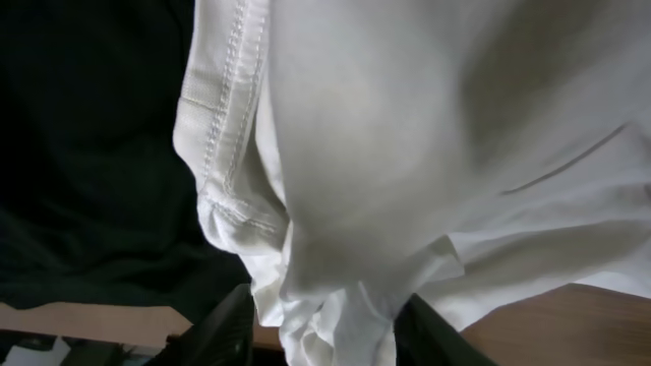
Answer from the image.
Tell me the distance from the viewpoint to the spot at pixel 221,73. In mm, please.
The estimated depth of the spot at pixel 221,73 from the camera is 96 millimeters.

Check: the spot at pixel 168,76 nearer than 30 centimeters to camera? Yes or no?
yes

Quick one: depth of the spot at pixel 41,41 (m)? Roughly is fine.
The range from the camera to the spot at pixel 41,41 is 0.12 meters.

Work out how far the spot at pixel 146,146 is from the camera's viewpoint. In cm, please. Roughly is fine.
The spot at pixel 146,146 appears at a camera distance of 15 centimeters.

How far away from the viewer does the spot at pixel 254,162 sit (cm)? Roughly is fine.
The distance from the camera to the spot at pixel 254,162 is 11 centimeters.

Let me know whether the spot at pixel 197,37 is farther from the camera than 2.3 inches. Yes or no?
yes

